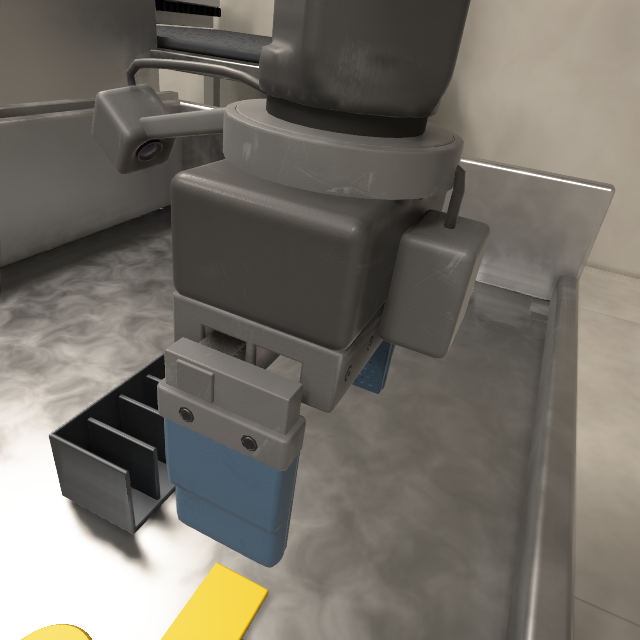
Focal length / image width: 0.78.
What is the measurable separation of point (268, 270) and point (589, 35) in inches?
133.62

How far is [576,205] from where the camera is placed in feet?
3.235

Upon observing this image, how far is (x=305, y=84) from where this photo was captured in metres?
0.120

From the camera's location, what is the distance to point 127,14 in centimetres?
170.8

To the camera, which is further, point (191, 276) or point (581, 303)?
point (581, 303)

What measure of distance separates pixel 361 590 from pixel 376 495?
11.9 centimetres

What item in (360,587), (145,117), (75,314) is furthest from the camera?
(75,314)

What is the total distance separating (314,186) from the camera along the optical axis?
0.123 metres

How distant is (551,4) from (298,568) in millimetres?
3276

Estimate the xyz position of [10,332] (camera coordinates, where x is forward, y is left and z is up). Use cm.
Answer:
(78.8, 48.6, -2.0)

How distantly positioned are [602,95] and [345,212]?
339.4 cm

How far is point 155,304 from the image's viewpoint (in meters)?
0.908

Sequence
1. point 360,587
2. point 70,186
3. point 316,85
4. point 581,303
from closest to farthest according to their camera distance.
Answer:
point 316,85
point 360,587
point 70,186
point 581,303

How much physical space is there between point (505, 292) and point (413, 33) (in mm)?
1068

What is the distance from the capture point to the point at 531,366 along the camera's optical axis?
2.835 feet

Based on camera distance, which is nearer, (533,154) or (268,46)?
(268,46)

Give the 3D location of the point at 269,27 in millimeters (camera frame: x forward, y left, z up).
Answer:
(3463, 348, 2017)

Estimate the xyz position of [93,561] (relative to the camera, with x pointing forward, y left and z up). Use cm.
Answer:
(48.4, 21.8, -23.3)

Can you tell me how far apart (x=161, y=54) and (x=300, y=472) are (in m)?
1.771

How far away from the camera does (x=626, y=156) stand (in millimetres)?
2914

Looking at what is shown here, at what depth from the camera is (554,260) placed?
104.7cm

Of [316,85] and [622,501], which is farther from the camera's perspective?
[622,501]

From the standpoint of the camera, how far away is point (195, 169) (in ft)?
0.417
